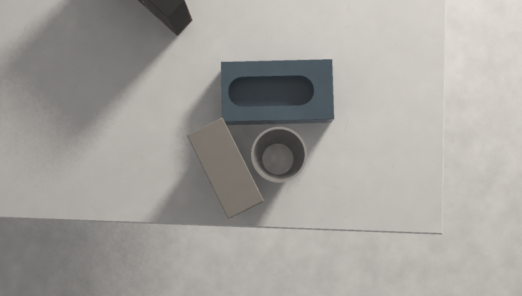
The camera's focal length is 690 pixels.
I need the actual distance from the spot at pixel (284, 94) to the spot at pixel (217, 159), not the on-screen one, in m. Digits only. 0.21
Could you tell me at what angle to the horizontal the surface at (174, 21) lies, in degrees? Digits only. 90
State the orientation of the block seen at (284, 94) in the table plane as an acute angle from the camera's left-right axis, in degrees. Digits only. 1
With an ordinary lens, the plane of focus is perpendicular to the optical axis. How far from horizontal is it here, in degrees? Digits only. 5
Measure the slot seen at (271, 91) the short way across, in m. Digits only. 0.04
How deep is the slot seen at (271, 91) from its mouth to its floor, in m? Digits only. 0.02
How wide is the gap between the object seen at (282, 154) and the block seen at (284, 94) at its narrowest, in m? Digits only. 0.02
